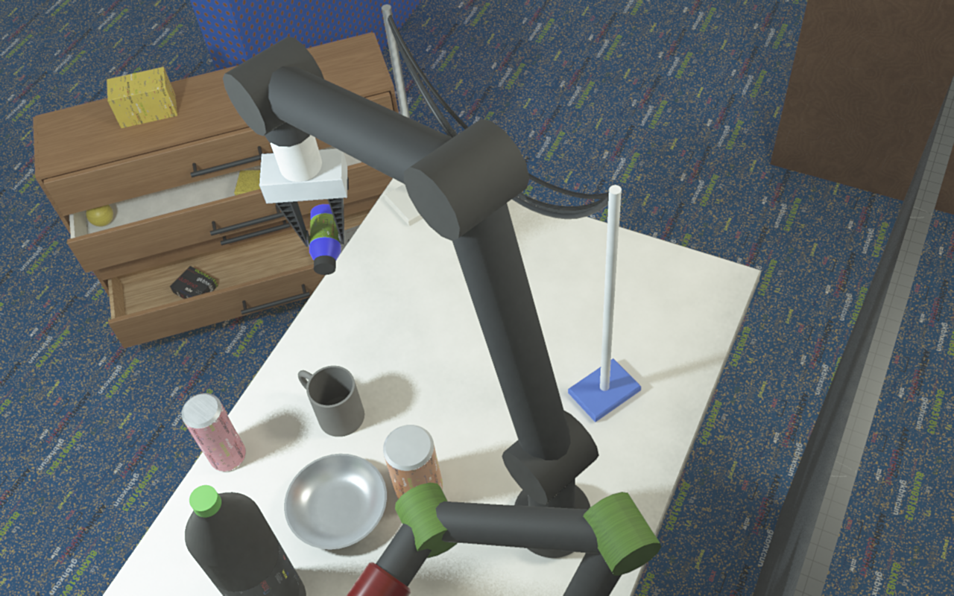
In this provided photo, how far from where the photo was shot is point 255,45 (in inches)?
97.24

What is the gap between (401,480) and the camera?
1308 millimetres

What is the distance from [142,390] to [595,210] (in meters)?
1.587

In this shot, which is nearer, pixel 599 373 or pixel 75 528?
pixel 599 373

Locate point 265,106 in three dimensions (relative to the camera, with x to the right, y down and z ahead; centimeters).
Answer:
(-22.7, -20.5, 108.7)

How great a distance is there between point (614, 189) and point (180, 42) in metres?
2.426

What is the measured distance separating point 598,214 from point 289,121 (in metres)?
1.637

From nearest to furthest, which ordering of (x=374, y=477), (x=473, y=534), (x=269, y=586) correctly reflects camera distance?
(x=473, y=534) → (x=269, y=586) → (x=374, y=477)

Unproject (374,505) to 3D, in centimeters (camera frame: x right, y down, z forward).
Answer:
(-13.9, 28.1, 137.1)

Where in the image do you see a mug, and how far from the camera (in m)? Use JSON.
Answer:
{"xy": [331, 392], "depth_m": 1.470}

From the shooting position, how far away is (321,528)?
4.473ft

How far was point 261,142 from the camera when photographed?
7.009 ft

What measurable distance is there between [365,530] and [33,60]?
2.449 m

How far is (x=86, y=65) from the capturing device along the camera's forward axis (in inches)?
123.71

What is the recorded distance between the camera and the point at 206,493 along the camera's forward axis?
1.065 metres

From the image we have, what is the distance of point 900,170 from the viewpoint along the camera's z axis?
2.510 metres

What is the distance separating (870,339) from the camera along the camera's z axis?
1.007m
